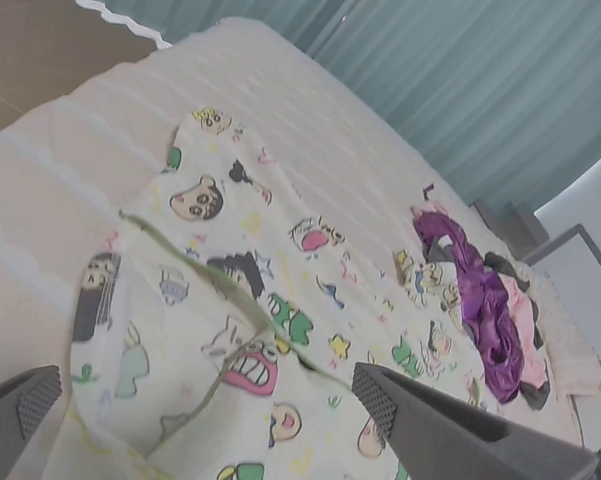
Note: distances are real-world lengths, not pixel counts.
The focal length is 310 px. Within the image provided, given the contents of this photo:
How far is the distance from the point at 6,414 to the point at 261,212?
0.859 feet

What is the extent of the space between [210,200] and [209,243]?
0.153 feet

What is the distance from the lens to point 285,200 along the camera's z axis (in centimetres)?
32.8

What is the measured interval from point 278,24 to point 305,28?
0.440ft

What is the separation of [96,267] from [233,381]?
106mm

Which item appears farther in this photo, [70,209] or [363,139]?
[363,139]

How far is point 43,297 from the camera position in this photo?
12.8cm

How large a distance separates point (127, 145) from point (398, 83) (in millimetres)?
1516

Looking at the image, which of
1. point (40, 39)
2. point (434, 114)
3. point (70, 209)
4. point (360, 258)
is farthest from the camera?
point (434, 114)

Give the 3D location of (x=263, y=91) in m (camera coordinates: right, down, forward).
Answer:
(-0.057, -0.268, 0.527)

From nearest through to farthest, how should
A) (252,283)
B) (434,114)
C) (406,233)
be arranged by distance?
(252,283), (406,233), (434,114)

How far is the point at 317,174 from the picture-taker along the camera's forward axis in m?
0.45

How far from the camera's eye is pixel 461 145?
163.4cm

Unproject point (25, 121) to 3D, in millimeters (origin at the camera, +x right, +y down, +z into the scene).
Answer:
(-219, -98, 176)

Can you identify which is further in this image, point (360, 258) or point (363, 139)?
point (363, 139)

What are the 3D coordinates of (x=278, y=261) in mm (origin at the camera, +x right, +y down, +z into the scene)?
(-19, 18, 272)

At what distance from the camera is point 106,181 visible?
20.1cm

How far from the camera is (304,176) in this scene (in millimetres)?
417

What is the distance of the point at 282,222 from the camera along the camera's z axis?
316mm

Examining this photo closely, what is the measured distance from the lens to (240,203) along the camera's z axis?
0.28 meters

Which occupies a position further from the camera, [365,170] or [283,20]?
[283,20]

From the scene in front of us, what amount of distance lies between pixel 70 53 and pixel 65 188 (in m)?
1.15

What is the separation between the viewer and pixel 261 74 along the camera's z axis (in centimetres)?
58.5
